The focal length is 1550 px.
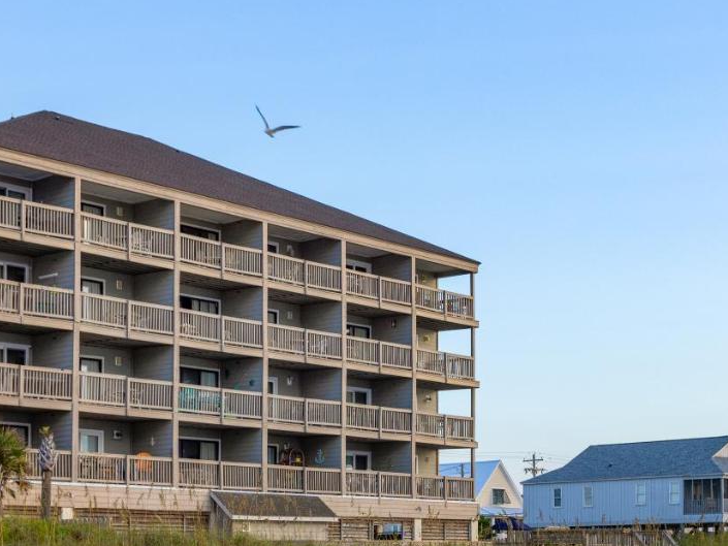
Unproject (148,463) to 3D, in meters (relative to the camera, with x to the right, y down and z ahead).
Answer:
(-5.83, 5.17, 42.38)

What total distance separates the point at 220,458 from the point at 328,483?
11.2ft

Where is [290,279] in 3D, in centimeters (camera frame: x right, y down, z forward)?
(-224, 19, 4777)

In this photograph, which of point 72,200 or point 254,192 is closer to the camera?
point 72,200

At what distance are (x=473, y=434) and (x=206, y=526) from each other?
41.2 ft

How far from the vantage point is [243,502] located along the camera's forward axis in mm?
43460

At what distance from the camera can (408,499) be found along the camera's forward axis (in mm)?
50494

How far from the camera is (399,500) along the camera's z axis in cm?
5013

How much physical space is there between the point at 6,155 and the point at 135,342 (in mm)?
6816

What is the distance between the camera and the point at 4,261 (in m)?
41.6

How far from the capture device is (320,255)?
165 ft

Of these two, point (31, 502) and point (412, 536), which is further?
point (412, 536)

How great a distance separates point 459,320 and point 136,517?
50.1 feet

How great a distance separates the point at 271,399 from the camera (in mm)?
46590

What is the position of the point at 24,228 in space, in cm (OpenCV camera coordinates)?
(-861, -113, 3984)

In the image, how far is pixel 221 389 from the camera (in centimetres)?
4572

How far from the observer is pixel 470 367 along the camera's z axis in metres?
53.7

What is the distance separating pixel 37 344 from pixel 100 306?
1953mm

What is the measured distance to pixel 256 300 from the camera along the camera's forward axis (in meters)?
47.1

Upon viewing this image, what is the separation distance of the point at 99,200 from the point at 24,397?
703cm

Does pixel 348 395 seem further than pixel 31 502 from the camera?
Yes
